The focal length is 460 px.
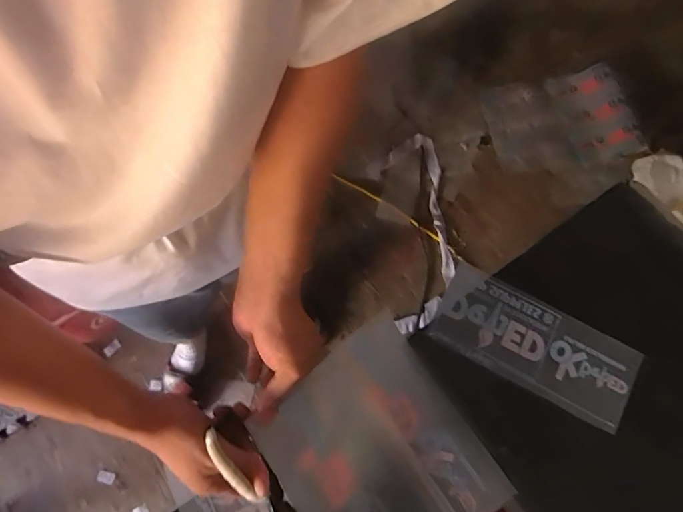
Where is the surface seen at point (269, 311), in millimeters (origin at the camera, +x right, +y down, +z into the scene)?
(-63, 48, 397)

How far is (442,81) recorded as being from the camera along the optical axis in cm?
152.6

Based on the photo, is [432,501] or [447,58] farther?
[447,58]

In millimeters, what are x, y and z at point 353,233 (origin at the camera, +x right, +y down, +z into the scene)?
(38, -68, 1395)

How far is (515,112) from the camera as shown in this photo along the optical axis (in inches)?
60.48

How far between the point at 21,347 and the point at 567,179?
1.454 m

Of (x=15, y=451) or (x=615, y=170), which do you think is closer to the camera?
(x=15, y=451)

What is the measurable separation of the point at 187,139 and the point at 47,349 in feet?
0.727

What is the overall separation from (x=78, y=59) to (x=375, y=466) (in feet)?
1.456

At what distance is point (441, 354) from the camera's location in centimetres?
52.9

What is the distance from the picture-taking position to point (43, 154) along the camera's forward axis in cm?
26.3

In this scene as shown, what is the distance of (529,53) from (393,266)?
933 millimetres

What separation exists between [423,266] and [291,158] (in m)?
1.015

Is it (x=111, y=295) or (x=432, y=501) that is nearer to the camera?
(x=432, y=501)

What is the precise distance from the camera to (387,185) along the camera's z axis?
1.433 metres

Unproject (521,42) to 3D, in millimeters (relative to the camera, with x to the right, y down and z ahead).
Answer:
(640, -758, 1622)

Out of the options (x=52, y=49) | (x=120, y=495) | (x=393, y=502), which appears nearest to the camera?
(x=52, y=49)

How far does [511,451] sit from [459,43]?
4.704 ft

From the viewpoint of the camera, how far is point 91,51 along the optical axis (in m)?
0.211

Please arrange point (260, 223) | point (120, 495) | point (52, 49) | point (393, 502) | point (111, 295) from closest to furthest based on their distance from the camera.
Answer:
point (52, 49) → point (260, 223) → point (393, 502) → point (111, 295) → point (120, 495)

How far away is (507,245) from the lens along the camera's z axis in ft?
4.379

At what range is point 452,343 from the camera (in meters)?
0.535

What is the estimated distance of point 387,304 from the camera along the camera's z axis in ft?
4.316
